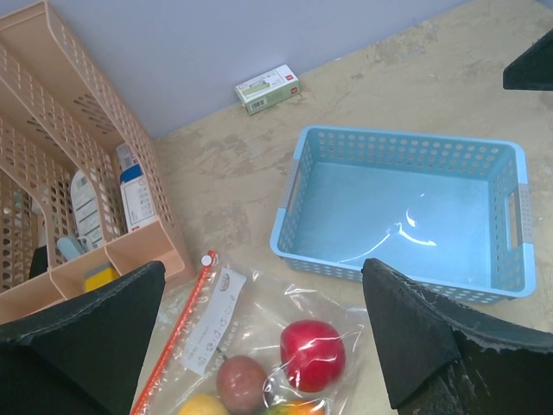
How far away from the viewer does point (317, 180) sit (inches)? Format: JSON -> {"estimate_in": 21.7}
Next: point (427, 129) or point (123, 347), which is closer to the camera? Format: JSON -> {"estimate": "point (123, 347)"}
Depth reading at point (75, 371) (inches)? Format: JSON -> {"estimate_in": 3.2}
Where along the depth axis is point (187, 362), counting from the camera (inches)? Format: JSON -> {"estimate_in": 16.4}
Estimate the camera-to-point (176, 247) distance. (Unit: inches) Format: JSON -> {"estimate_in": 18.9}
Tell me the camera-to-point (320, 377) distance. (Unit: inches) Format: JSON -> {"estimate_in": 14.2}
